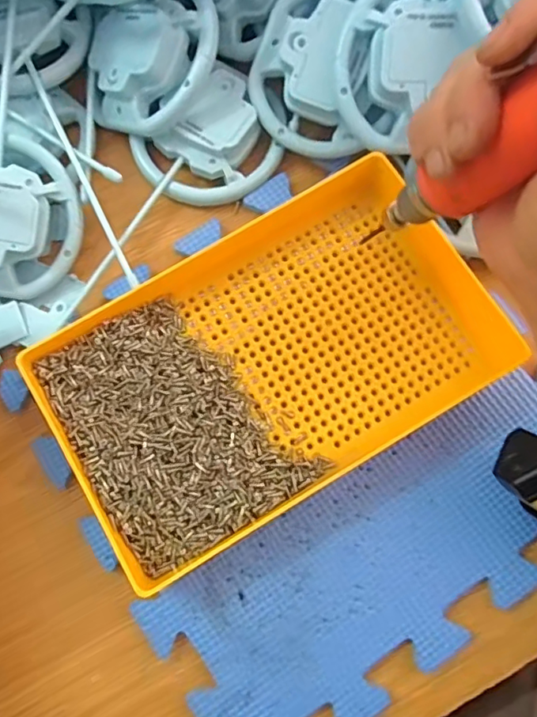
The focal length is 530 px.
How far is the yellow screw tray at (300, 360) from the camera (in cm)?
31.0
